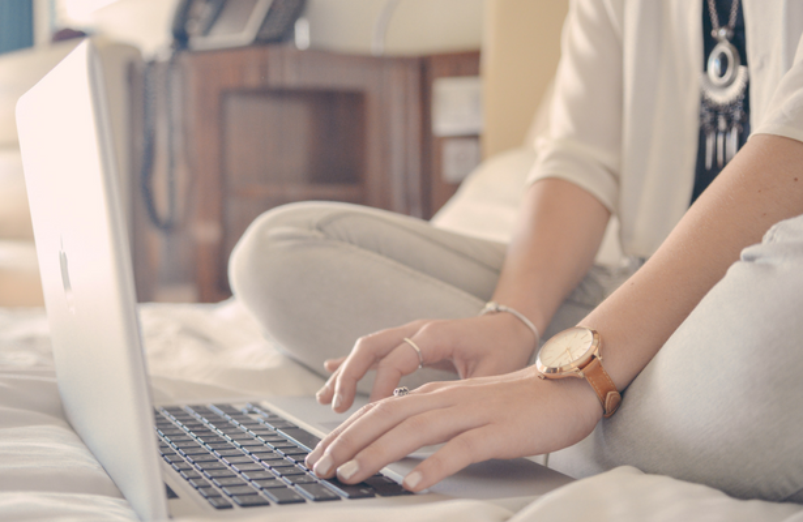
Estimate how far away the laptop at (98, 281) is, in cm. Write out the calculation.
Edge pixels: (48, 73), (518, 504)
True size ≈ 36.6 cm
Size in the image = √((518 − 48)² + (504 − 73)²) = 638 px
Focal length ≈ 730 px
Distance = focal length × true size / size in the image = 730 × 36.6 / 638 = 41.9 cm
